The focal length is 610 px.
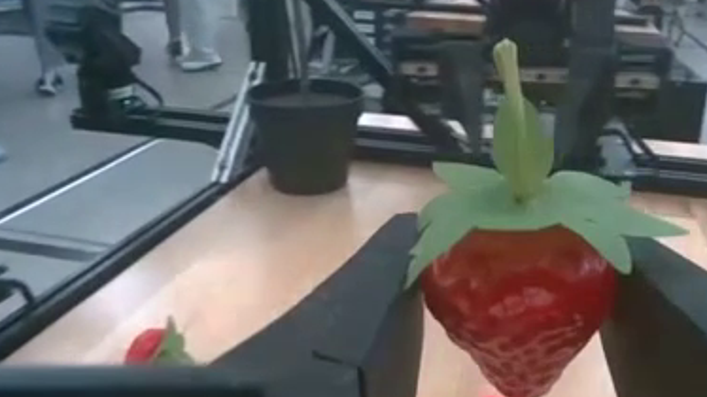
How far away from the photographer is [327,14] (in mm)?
677

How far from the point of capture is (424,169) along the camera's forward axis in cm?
71.4

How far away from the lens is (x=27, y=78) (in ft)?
15.369

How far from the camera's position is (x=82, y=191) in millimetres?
2801

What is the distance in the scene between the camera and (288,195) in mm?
657

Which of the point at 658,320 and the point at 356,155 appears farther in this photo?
the point at 356,155

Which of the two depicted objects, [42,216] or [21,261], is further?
[42,216]

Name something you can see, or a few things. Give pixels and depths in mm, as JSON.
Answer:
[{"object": "red strawberry", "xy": [518, 292], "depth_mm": 79}]

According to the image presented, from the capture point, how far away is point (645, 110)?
1.305ft

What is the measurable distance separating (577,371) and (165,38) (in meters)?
4.700

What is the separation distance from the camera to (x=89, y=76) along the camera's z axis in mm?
827

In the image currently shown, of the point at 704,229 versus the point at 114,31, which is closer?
the point at 704,229

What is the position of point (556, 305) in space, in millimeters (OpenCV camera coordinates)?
(27, 14, 79)

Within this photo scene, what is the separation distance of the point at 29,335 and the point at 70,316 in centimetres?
2.8

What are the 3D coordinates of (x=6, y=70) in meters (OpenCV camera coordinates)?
(-2.527, -0.956, 4.865)

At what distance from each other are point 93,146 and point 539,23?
10.831 feet

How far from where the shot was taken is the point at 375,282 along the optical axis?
0.080m

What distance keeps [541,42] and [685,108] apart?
2224 millimetres
